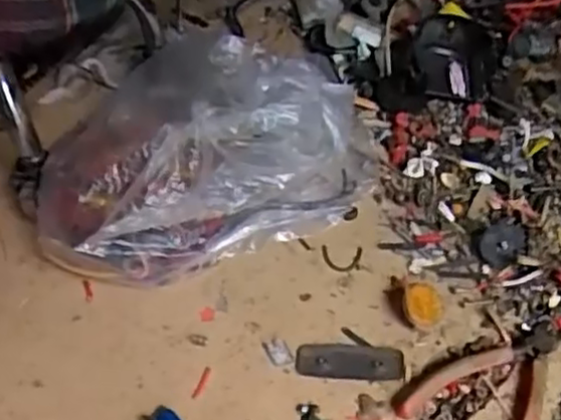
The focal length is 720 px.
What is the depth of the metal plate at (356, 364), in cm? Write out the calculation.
Edges: (295, 358), (404, 365)
Actual span ≈ 8.9 cm
Span in the image = sqrt((404 - 295)^2 + (365 - 358)^2) = 109 px
Depth = focal length * actual span / span in the image = 720 * 8.9 / 109 = 58.8 cm
